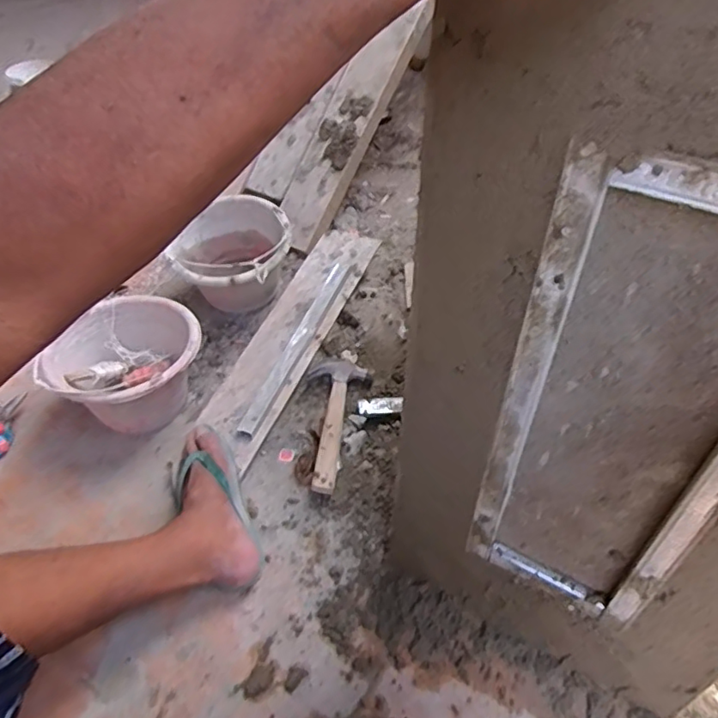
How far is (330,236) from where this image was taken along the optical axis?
1277 mm

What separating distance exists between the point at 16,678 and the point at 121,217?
653mm

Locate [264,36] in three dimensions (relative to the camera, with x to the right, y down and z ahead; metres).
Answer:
(-0.038, -0.128, 0.228)

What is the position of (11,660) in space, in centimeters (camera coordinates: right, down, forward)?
(-38.5, 33.4, 63.6)

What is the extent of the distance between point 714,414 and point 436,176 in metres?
0.290

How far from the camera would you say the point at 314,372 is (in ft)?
3.500

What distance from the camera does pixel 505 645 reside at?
790 millimetres

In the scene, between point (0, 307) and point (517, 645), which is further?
point (517, 645)

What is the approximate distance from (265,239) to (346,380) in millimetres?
426

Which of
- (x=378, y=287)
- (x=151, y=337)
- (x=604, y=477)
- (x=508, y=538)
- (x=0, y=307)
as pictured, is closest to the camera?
(x=0, y=307)

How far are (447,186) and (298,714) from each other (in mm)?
668

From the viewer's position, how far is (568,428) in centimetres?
54.4

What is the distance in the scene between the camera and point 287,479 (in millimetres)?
968

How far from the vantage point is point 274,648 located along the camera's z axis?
785 mm

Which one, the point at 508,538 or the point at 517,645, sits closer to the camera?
the point at 508,538

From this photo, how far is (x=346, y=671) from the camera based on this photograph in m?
0.765

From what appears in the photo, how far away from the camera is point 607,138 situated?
363mm

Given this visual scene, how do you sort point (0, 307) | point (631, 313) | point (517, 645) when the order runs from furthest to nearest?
point (517, 645) → point (631, 313) → point (0, 307)

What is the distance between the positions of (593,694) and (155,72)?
2.803ft

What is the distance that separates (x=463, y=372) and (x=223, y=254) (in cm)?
85.7

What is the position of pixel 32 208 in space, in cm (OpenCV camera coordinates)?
(-13.0, -6.0, 22.9)

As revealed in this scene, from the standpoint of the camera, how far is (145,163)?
235 mm

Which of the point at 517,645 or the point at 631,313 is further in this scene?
the point at 517,645
